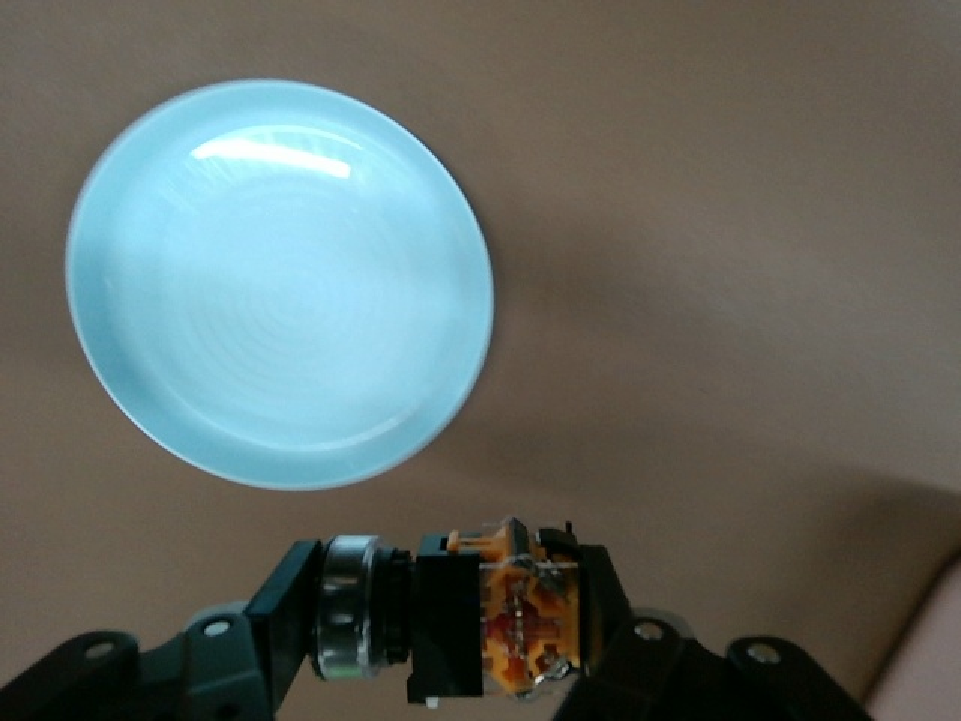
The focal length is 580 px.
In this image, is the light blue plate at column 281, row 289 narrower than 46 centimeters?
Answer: yes
